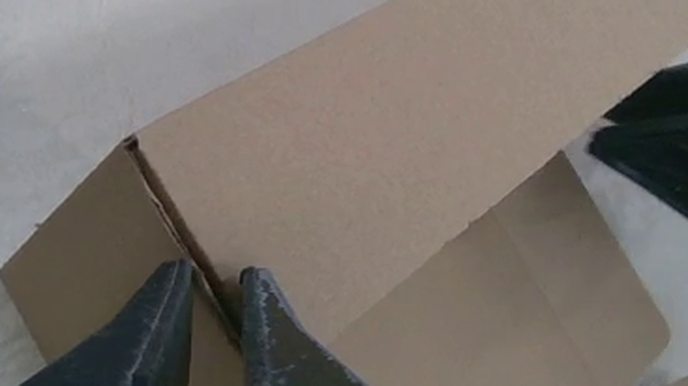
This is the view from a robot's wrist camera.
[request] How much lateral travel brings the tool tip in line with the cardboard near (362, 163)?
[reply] About 0.033 m right.
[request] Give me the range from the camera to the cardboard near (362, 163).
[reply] The cardboard near (362, 163) sits about 0.169 m away.
